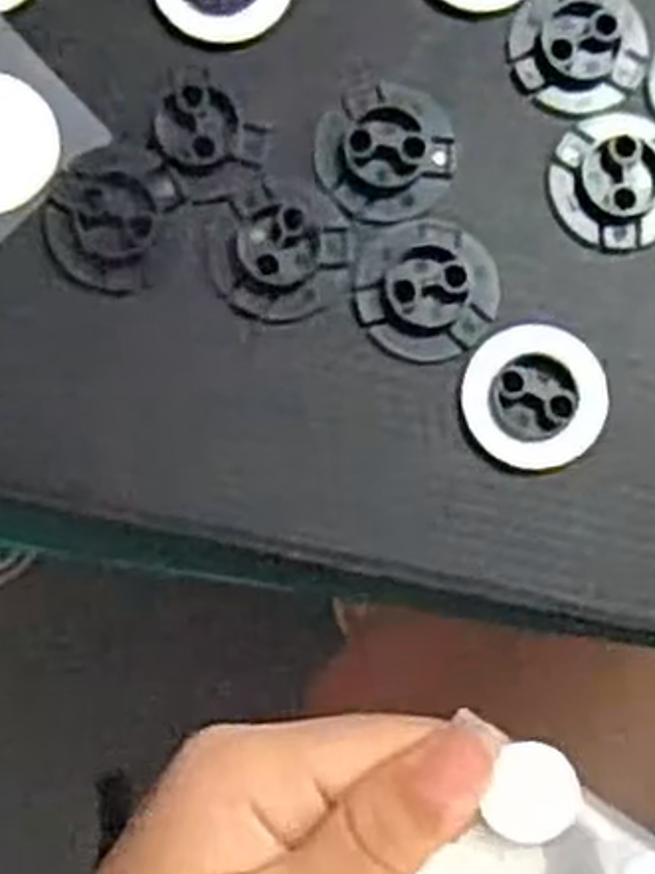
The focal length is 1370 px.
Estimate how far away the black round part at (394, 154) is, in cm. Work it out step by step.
Opposite edges: (313, 154), (457, 154)
Physical size ~ 2.8 cm
Size in pixels = 457 - 313 = 144 px
Distance = focal length * physical size / size in pixels = 1370 * 2.8 / 144 = 26.6 cm
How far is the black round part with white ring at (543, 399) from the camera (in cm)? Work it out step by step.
Opposite edges: (458, 399), (610, 399)
Physical size ~ 3.0 cm
Size in pixels = 610 - 458 = 152 px
Distance = focal length * physical size / size in pixels = 1370 * 3.0 / 152 = 27.0 cm
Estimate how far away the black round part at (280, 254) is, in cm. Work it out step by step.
Opposite edges: (208, 257), (351, 257)
Physical size ~ 2.8 cm
Size in pixels = 351 - 208 = 143 px
Distance = focal length * physical size / size in pixels = 1370 * 2.8 / 143 = 26.8 cm
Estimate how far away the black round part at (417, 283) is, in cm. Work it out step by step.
Opposite edges: (352, 292), (500, 292)
Physical size ~ 2.9 cm
Size in pixels = 500 - 352 = 148 px
Distance = focal length * physical size / size in pixels = 1370 * 2.9 / 148 = 26.8 cm
